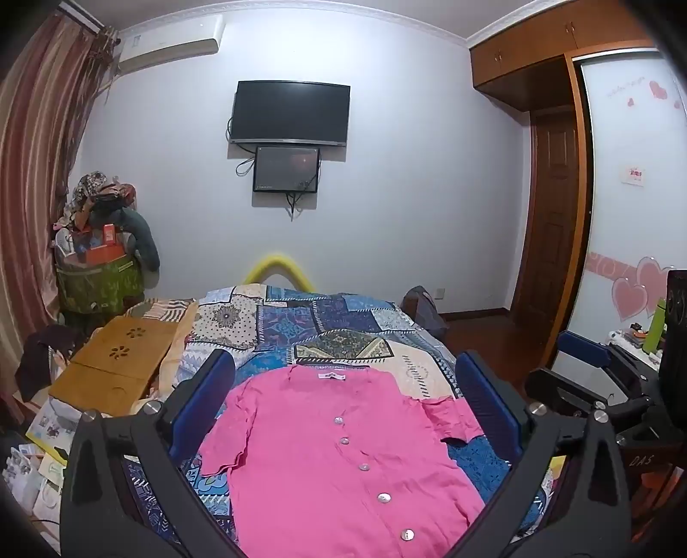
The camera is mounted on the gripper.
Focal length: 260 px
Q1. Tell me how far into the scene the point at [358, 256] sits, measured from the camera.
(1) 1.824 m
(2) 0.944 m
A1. 1

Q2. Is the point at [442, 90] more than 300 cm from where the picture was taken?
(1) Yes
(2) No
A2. 2

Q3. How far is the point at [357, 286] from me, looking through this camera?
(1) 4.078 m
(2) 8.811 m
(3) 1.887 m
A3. 3

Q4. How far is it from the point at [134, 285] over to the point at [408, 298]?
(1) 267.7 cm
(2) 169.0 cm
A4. 2

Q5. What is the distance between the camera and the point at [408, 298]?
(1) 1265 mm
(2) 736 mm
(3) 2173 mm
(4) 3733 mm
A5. 1

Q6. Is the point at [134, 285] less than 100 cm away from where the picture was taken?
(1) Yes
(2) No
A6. 2

